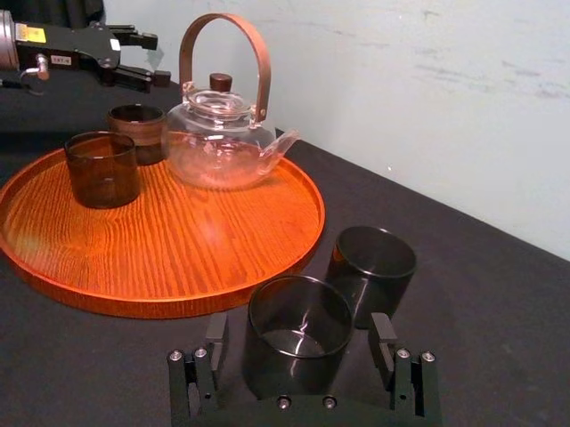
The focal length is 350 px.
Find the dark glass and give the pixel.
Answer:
(297,342)

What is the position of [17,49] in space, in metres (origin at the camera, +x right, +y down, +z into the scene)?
(-0.273, -0.172, 0.352)

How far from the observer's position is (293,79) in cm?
60.0

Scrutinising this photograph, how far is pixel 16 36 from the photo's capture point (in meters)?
0.351

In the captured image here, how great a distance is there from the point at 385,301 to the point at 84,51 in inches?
15.70

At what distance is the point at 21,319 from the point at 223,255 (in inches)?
6.21

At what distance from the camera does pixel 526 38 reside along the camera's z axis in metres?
0.380

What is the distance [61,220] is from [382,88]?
1.434 feet

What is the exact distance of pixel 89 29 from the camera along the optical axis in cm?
40.0

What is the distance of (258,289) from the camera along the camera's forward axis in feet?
0.767

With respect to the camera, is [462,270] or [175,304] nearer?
[175,304]

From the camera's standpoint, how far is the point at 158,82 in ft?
1.348

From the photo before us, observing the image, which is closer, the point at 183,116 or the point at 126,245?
the point at 126,245

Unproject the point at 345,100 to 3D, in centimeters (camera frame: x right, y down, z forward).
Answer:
(9.1, -18.6, 55.0)

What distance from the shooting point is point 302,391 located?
0.654 ft

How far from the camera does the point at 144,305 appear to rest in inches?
9.91

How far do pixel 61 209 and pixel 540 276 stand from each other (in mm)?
510
